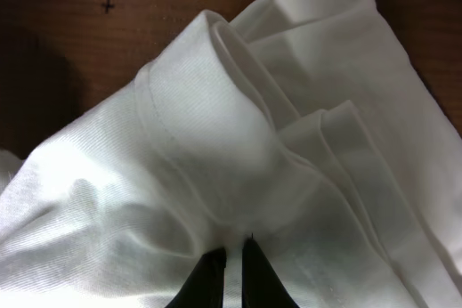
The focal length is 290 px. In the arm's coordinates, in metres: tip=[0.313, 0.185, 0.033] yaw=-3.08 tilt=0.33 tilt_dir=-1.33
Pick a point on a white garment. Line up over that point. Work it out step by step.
White garment: at (276, 136)
Where the gripper would land: (233, 260)
Gap right in the image ≈ 0.015 m
Gap up in the image ≈ 0.042 m
Image right, in the arm's axes = (cos(yaw), sin(yaw)) = (cos(-3.08), sin(-3.08)) = (-0.998, -0.062)
Image up, in the arm's axes = (-sin(yaw), cos(yaw)) = (0.062, -0.998)
Move = gap right · image right + gap up · image up = 0.015 · (-0.998, -0.062) + 0.042 · (0.062, -0.998) = (-0.012, -0.043) m
Goal = tip + move = (0.313, 0.185) + (-0.012, -0.043) = (0.301, 0.142) m
Length of the move = √((-0.012)² + (-0.043)²) = 0.045 m
Lined up already (within 0.02 m)? 0.045 ≥ 0.02, so no
